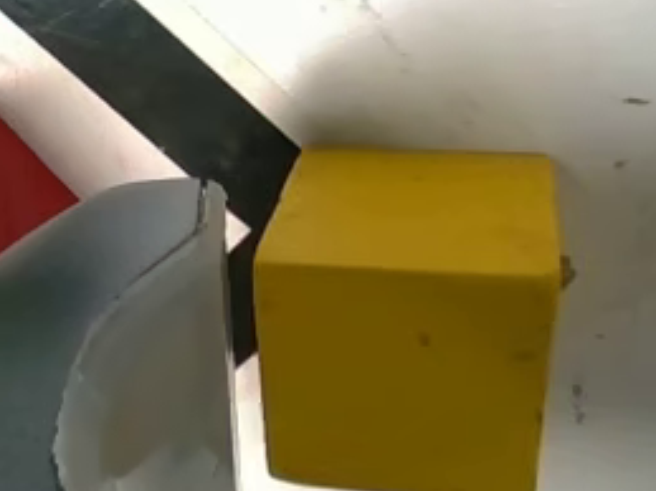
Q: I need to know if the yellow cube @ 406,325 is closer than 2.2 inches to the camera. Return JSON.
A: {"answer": false}
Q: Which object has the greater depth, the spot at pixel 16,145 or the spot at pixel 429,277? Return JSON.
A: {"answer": "spot at pixel 16,145"}
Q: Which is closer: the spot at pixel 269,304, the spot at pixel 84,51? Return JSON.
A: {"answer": "spot at pixel 269,304"}
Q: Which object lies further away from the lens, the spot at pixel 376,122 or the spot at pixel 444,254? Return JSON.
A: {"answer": "spot at pixel 376,122"}
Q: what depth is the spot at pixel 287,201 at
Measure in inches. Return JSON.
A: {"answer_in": 5.9}
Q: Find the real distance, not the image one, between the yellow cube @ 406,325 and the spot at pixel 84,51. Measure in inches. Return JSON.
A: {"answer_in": 2.9}
